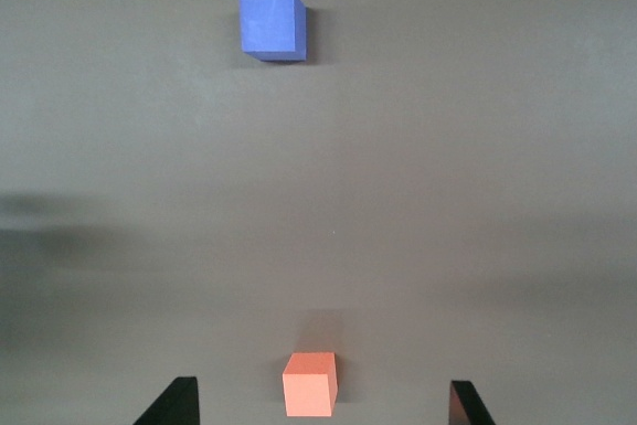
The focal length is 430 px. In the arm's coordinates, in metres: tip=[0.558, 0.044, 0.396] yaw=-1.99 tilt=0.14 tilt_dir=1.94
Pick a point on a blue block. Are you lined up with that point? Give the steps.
Blue block: at (273, 16)
Spot straight below the gripper: (374, 213)
Error right in the picture ~ -0.104 m
Error up in the picture ~ 0.224 m
Picture right, in the arm's axes = (cos(yaw), sin(yaw)) = (cos(-1.99), sin(-1.99)) = (-0.407, -0.913)
Picture up, in the arm's axes = (-sin(yaw), cos(yaw)) = (0.913, -0.407)
Move = error right * picture right + error up * picture up = -0.104 * (-0.407, -0.913) + 0.224 * (0.913, -0.407) = (0.247, 0.004) m
Goal = tip + move = (0.558, 0.044) + (0.247, 0.004) = (0.805, 0.048) m
Length of the move = sqrt(0.247**2 + 0.004**2) = 0.247 m
Lined up (within 0.02 m)? 0.247 >= 0.02, so no
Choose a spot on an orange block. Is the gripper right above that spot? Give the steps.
Orange block: at (310, 384)
Spot straight below the gripper: (374, 213)
Error right in the picture ~ -0.079 m
Error up in the picture ~ -0.218 m
Picture right, in the arm's axes = (cos(yaw), sin(yaw)) = (cos(-1.99), sin(-1.99)) = (-0.407, -0.913)
Picture up, in the arm's axes = (-sin(yaw), cos(yaw)) = (0.913, -0.407)
Move = error right * picture right + error up * picture up = -0.079 * (-0.407, -0.913) + (-0.218) * (0.913, -0.407) = (-0.167, 0.161) m
Goal = tip + move = (0.558, 0.044) + (-0.167, 0.161) = (0.391, 0.205) m
Length of the move = sqrt((-0.167)**2 + 0.161**2) = 0.232 m
Lined up (within 0.02 m)? 0.232 >= 0.02, so no
